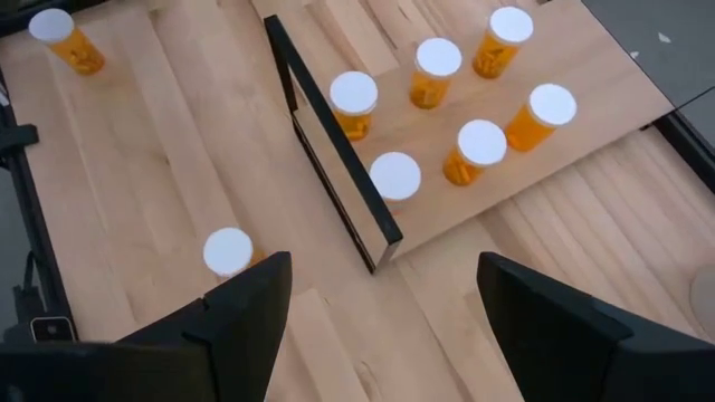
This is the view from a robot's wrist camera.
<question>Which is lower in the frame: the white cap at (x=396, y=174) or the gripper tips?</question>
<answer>the gripper tips</answer>
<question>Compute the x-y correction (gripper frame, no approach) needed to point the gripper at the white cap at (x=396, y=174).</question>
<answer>right by 25 mm, down by 34 mm</answer>
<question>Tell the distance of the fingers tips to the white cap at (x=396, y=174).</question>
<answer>218 mm</answer>
